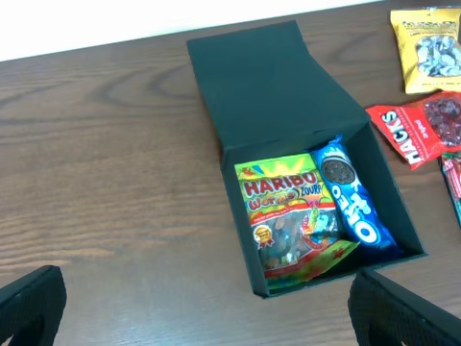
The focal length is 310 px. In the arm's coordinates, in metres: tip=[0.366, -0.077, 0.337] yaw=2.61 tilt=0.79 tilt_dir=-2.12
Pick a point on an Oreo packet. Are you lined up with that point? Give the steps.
Oreo packet: at (368, 232)
Going straight down, the gripper lands at: (197, 281)
Gap right in the picture ≈ 0.221 m
Gap up in the picture ≈ 0.064 m
Picture right, in the arm's axes = (cos(yaw), sin(yaw)) = (cos(2.61), sin(2.61)) = (-0.862, 0.507)
Picture up, in the arm's axes = (-sin(yaw), cos(yaw)) = (-0.507, -0.862)
Move = gap right × picture right + gap up × picture up = 0.221 × (-0.862, 0.507) + 0.064 × (-0.507, -0.862) = (-0.223, 0.057) m
New position = tip + move = (0.366, -0.077) + (-0.223, 0.057) = (0.143, -0.020) m
Length of the move = √((-0.223)² + 0.057²) = 0.230 m
Lined up (within 0.02 m)? 0.230 ≥ 0.02, so no
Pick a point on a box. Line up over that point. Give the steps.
Box: at (280, 106)
Going straight down, the gripper lands at: (197, 281)
Gap right in the picture ≈ 0.112 m
Gap up in the picture ≈ 0.235 m
Picture right, in the arm's axes = (cos(yaw), sin(yaw)) = (cos(2.61), sin(2.61)) = (-0.862, 0.507)
Picture up, in the arm's axes = (-sin(yaw), cos(yaw)) = (-0.507, -0.862)
Move = gap right × picture right + gap up × picture up = 0.112 × (-0.862, 0.507) + 0.235 × (-0.507, -0.862) = (-0.216, -0.146) m
New position = tip + move = (0.366, -0.077) + (-0.216, -0.146) = (0.150, -0.223) m
Length of the move = √((-0.216)² + (-0.146)²) = 0.261 m
Lined up before the move (within 0.02 m)? 0.261 ≥ 0.02, so no
